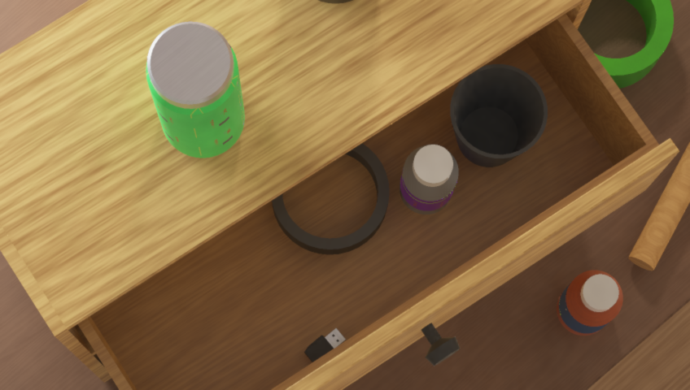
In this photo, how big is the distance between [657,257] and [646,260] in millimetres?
12

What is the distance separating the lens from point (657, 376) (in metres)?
2.243

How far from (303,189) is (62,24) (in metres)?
0.248

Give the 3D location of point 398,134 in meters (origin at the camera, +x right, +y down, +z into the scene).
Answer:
(0.043, -0.049, 1.445)

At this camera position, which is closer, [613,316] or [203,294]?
[203,294]

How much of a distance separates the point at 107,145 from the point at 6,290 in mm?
339

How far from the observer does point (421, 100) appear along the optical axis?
1299 mm

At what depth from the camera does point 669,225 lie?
5.171ft

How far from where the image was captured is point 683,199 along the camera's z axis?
1581 millimetres

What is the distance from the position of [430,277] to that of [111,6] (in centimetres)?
33.4

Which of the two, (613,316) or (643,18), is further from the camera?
(643,18)

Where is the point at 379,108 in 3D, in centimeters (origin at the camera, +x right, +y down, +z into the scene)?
(2.5, -6.3, 129.7)

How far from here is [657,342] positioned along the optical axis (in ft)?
7.389

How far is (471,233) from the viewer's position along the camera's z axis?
1.430 meters

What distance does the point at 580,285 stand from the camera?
1.505m

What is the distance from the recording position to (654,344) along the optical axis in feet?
7.387

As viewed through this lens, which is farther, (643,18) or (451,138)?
(643,18)
